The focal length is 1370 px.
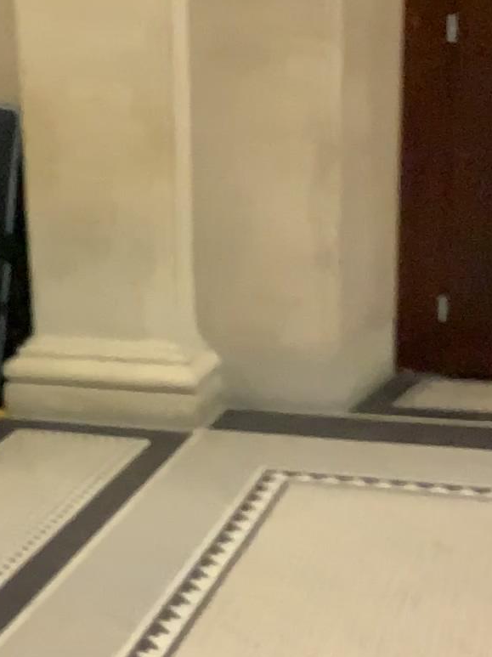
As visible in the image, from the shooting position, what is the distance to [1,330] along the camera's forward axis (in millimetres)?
4859

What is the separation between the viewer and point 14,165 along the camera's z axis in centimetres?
476

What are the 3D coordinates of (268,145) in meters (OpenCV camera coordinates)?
(0.07, -0.61, 4.60)

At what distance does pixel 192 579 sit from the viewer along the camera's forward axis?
346 cm

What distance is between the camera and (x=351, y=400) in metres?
4.84

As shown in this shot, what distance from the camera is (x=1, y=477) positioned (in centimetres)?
416

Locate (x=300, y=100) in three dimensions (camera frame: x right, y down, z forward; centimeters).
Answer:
(18, -75, 456)

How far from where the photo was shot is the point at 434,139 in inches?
195

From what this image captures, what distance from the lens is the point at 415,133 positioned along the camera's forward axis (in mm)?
4988

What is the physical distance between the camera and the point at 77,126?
4546 mm

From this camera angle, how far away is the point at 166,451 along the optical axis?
14.4 feet
